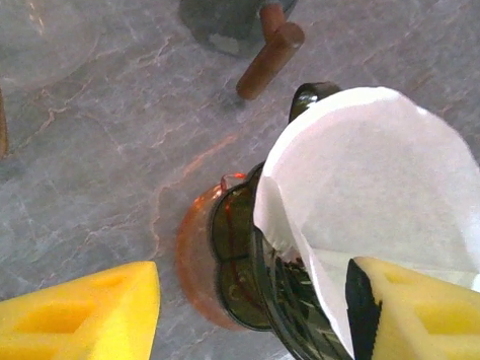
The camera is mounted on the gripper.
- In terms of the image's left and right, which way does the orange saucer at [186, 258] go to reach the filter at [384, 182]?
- Right
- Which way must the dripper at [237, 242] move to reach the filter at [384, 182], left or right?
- Right
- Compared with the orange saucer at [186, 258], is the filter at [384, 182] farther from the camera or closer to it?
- Closer
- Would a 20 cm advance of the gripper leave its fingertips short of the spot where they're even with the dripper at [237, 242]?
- No
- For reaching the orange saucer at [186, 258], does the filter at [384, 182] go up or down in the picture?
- Down
